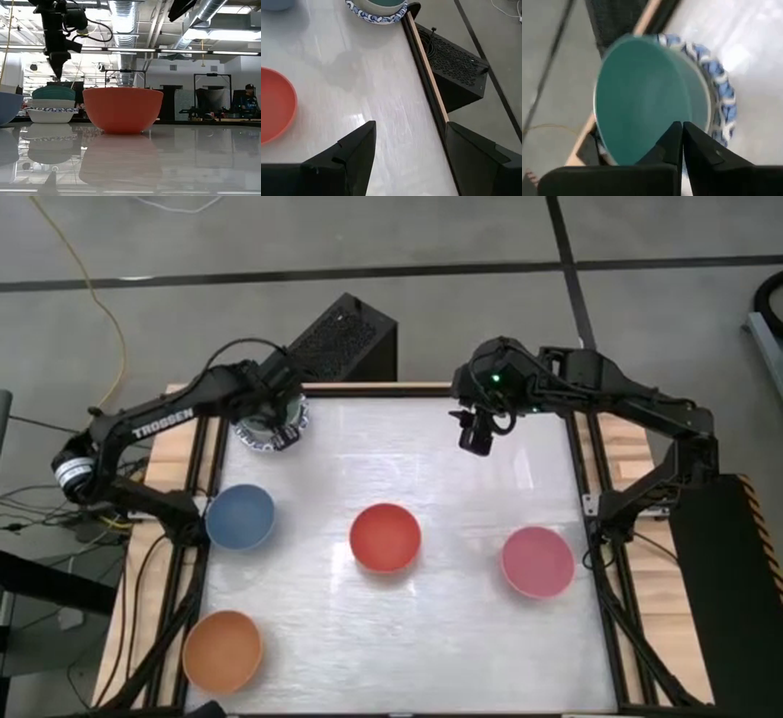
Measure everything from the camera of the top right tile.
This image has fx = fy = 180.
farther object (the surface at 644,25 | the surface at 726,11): The surface at 644,25
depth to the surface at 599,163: 0.31 m
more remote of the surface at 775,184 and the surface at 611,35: The surface at 611,35
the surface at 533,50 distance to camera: 1.78 m
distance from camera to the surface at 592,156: 0.31 m
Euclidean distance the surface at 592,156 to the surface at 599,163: 0.02 m
